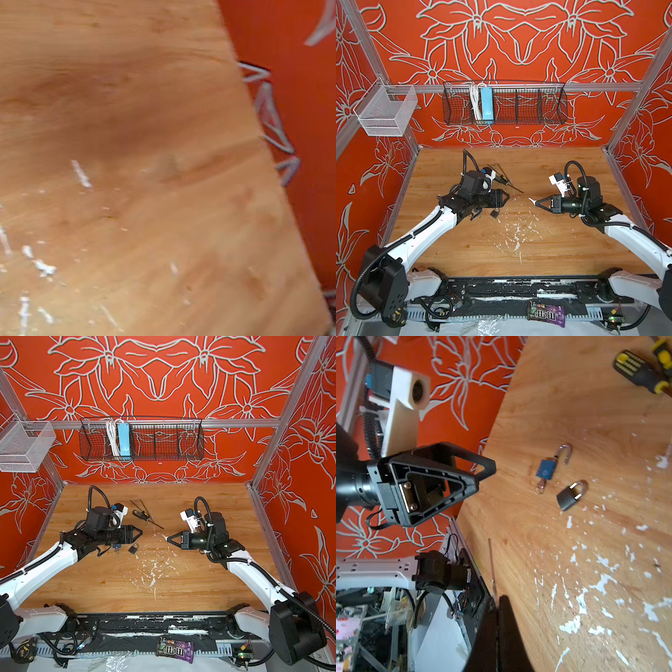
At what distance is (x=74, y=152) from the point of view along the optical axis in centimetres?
37.5

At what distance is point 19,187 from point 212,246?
262 mm

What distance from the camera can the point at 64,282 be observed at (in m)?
0.331

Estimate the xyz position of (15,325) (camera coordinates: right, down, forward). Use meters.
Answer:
(-0.107, 0.108, 0.285)

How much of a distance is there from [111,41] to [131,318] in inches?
10.46

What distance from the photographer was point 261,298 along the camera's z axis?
0.569 metres

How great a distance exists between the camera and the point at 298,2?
2.360 ft

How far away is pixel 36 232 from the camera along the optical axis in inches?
12.55

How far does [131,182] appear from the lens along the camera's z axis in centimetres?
42.9

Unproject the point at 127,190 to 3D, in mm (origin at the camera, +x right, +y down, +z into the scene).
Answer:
(-41, 21, 422)

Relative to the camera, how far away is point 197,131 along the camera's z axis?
0.550 metres

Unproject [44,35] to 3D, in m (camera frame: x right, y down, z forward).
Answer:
(-0.114, -0.117, 0.379)

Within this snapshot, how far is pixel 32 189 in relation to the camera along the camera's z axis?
325mm

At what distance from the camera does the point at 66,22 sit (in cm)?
40.8
